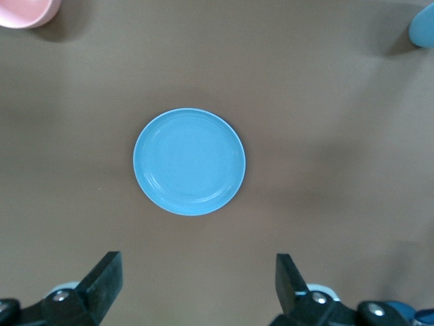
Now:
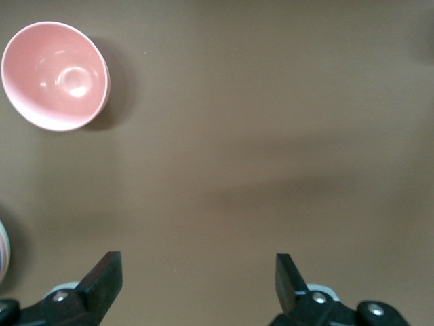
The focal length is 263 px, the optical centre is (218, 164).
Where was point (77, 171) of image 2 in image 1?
[22, 74]
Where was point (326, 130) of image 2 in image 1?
[256, 94]
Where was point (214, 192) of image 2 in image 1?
[144, 125]
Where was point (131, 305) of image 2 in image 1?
[54, 209]
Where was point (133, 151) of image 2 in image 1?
[76, 69]
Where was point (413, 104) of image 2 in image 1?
[341, 90]
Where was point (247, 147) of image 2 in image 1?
[180, 90]
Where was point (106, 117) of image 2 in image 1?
[56, 29]
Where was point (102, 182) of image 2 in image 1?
[43, 90]
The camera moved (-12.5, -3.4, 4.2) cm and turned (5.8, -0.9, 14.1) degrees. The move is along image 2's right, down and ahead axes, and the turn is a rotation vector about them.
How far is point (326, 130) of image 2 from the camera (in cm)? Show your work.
Match in image 1: (256, 94)
Lens distortion: small
Without the rotation = (256, 94) rotated by (-5.8, 0.9, -14.1) degrees = (245, 114)
Shift in x = 245 - 326 = -81 px
Pixels from centre = 245 - 218 = 27 px
Depth = (focal length * move right - pixels from centre * move ahead) / shift = (263 * (-12.5) - 27 * 4.2) / (-81) = (-3287.5 - 113.4) / (-81) = -3400.9 / (-81) = 42.0 cm
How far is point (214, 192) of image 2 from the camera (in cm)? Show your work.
Match in image 1: (144, 125)
Lens distortion: small
Without the rotation = (144, 125) rotated by (-5.8, 0.9, -14.1) degrees = (145, 170)
Shift in x = 145 - 214 = -69 px
Pixels from centre = 145 - 218 = -73 px
Depth = (focal length * move right - pixels from centre * move ahead) / shift = (263 * (-12.5) - (-73) * 4.2) / (-69) = (-3287.5 - (-306.6)) / (-69) = -2980.9 / (-69) = 43.2 cm
